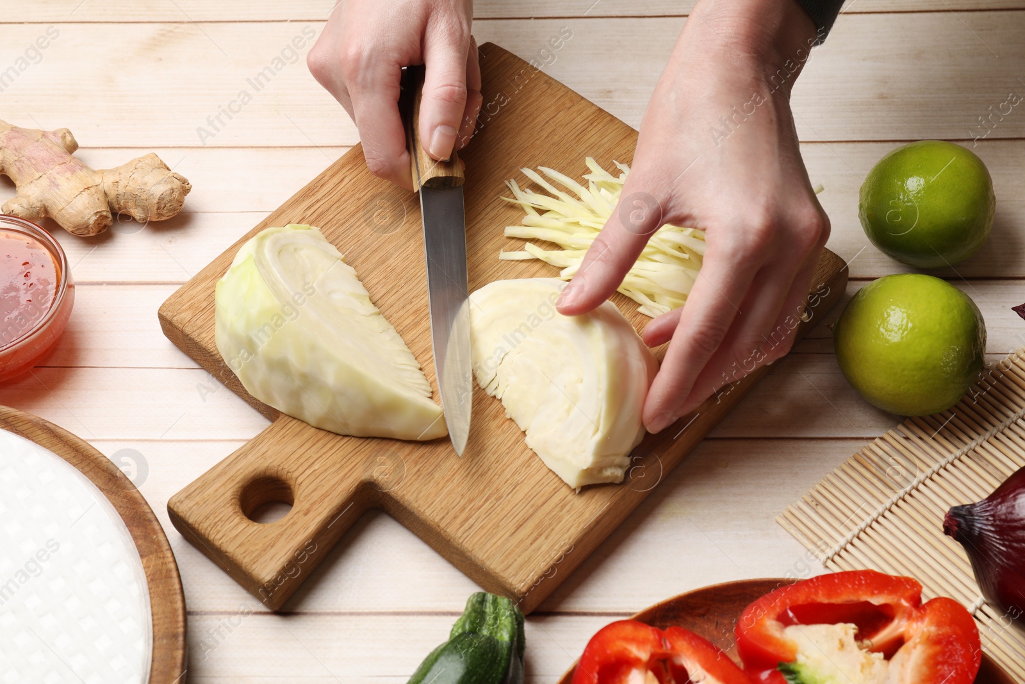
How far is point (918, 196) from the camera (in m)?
1.058
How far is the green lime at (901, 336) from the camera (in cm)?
102.4
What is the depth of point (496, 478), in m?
1.033
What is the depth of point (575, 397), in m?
1.027
